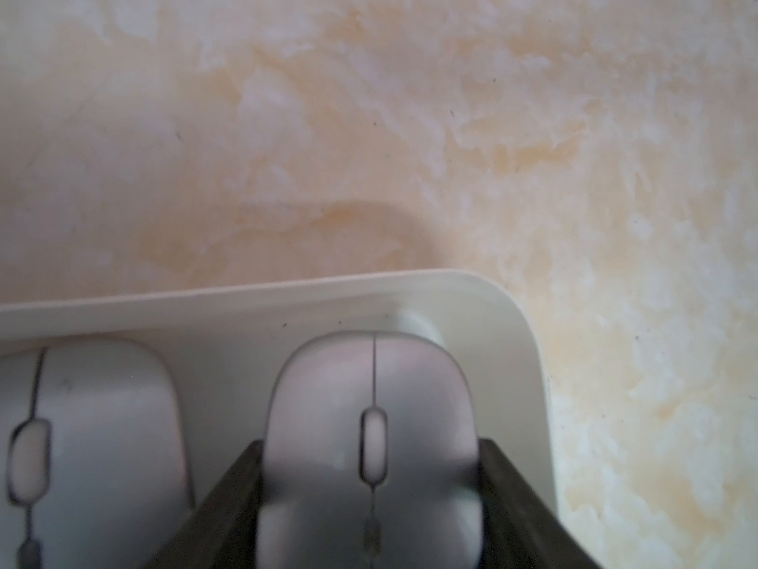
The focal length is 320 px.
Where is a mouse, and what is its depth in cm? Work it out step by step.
Location: (370, 498)
Edges: (263, 450), (478, 450)
Apparent size = 478 - 263 = 215 px
Physical size ≈ 5.3 cm
Distance = focal length × physical size / apparent size = 320 × 5.3 / 215 = 7.9 cm
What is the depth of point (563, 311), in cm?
14.6
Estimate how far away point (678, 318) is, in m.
0.167
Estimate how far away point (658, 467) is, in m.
0.152
